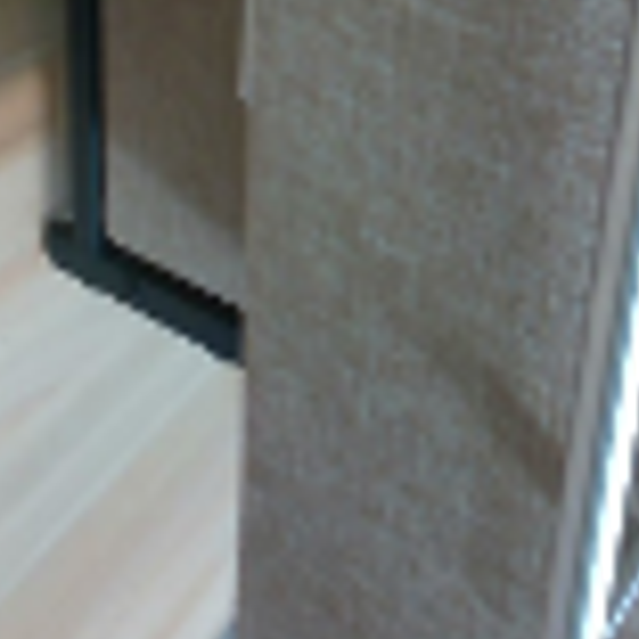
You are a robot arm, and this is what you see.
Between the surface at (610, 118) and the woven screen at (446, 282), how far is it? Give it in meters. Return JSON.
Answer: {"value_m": 0.046}
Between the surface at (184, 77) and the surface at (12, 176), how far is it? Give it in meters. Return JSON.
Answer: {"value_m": 0.093}
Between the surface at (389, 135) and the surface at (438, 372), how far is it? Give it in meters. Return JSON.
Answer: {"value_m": 0.042}
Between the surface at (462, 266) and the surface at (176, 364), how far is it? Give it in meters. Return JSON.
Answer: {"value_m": 0.478}
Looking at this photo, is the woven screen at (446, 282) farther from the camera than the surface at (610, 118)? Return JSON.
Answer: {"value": true}
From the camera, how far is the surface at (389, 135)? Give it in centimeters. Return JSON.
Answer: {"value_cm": 21.3}
